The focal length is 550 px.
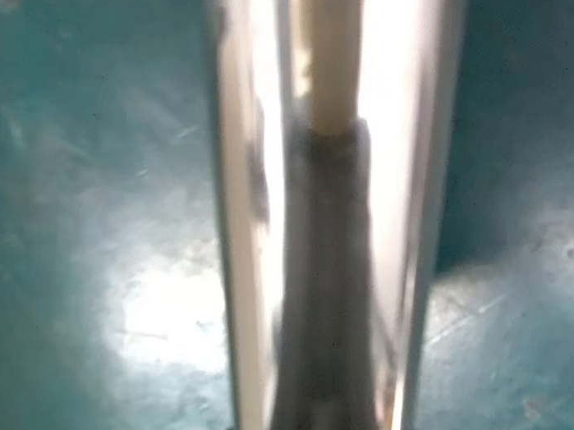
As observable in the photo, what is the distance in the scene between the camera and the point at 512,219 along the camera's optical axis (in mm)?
96

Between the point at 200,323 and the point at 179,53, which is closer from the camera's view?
the point at 179,53

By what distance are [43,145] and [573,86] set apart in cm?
9.2

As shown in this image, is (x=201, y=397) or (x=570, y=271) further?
(x=201, y=397)

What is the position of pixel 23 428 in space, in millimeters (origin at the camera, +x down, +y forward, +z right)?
(47, 141, -63)

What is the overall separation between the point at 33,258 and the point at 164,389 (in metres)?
0.039

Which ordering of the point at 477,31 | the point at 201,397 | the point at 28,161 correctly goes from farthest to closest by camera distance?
the point at 201,397 > the point at 28,161 > the point at 477,31

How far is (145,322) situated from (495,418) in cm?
7.4

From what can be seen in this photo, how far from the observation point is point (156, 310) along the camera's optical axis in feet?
0.384

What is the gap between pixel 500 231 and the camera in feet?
0.318

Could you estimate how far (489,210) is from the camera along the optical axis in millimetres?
95

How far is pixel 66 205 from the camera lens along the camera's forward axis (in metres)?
0.108

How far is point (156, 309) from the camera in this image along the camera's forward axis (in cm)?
11.7

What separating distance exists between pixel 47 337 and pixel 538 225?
0.103 metres

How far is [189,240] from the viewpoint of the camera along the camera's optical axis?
108 mm

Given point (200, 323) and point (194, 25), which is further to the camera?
point (200, 323)

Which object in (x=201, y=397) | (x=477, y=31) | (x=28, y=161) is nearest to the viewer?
(x=477, y=31)

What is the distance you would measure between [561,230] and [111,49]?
0.082 m

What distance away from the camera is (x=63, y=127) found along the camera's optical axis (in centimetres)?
10.0

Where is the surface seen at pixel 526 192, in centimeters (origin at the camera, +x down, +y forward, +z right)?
(-0.4, 9.3, 4.1)

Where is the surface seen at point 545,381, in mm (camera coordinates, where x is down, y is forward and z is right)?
(30, 111, 51)

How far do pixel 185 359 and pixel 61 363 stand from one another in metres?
0.030

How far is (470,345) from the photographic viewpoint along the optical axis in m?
0.109
